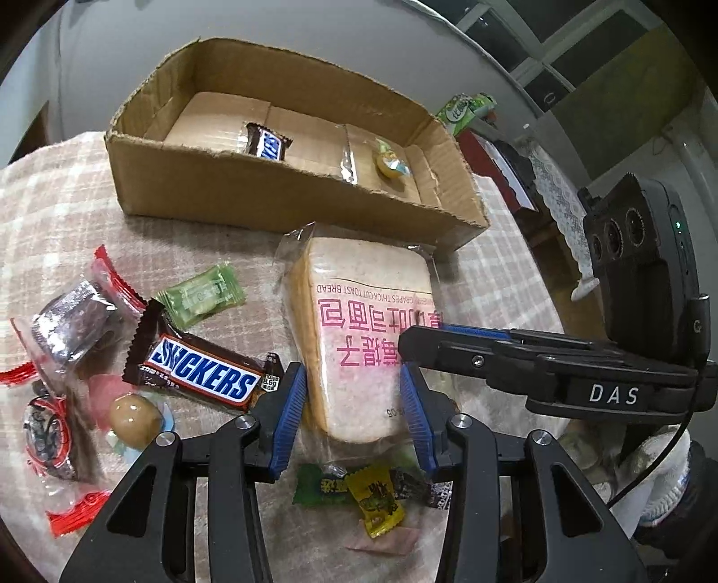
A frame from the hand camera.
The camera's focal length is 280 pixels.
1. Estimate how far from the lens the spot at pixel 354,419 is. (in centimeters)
Estimated at 10.3 cm.
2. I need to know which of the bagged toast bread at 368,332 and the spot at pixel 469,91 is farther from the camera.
That would be the spot at pixel 469,91.
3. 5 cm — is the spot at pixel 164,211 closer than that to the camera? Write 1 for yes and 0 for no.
0
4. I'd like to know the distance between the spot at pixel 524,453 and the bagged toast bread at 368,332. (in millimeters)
Roughly 82 mm.
